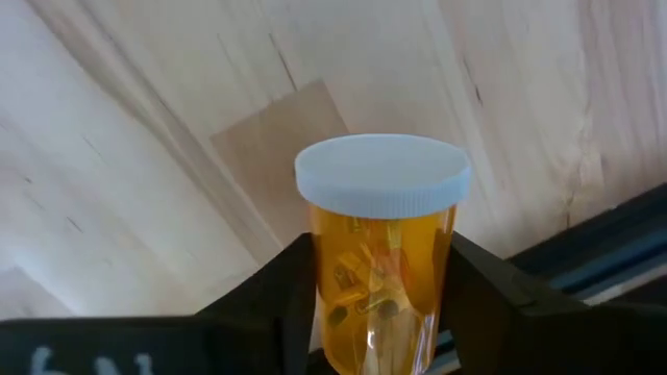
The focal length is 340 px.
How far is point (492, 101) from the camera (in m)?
0.122
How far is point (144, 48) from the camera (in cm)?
10.1
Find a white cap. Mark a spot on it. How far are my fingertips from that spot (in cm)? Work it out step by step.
Where the fingertips would meet: pixel (372, 250), depth ≈ 10.9 cm
White cap: pixel (373, 176), depth ≈ 8.0 cm
Forward = object depth - fingertip depth = 8.0 - 10.9 = -2.9 cm
Right of the fingertips ≈ -0.3 cm
Down from the fingertips ≈ -2.2 cm
Total distance = √(forward² + right² + down²) = √((-2.9)² + (-0.3)² + (-2.2)²) = 3.7 cm
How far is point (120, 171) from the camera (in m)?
0.113
